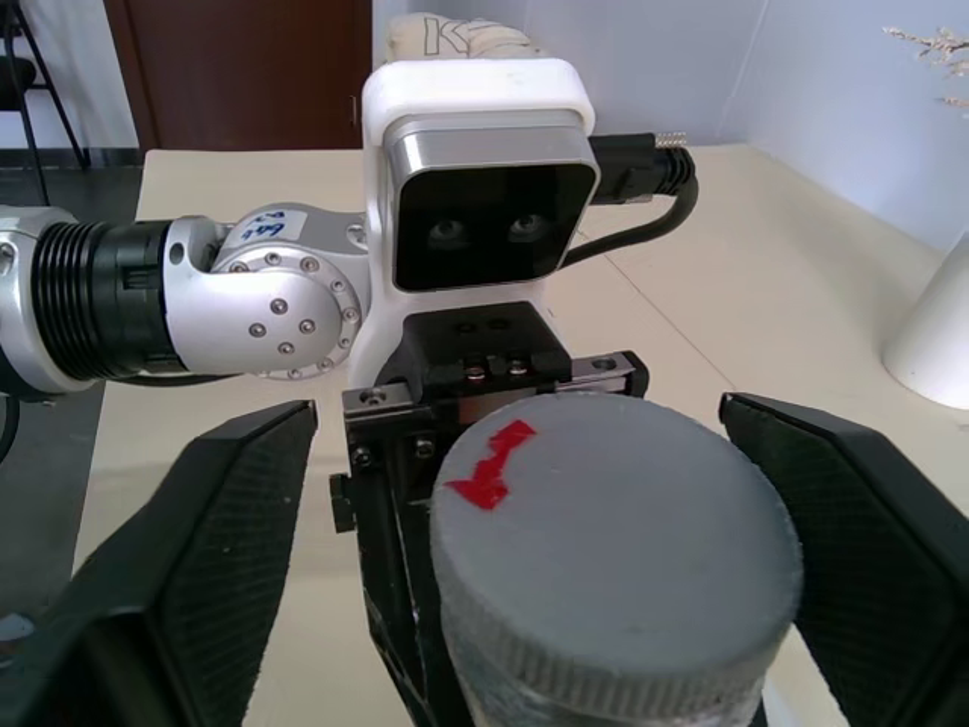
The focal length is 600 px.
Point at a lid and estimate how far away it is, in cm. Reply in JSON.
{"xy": [613, 576], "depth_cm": 6.9}
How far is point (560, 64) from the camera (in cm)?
12.4
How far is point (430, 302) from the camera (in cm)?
15.2
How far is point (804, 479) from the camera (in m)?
0.08
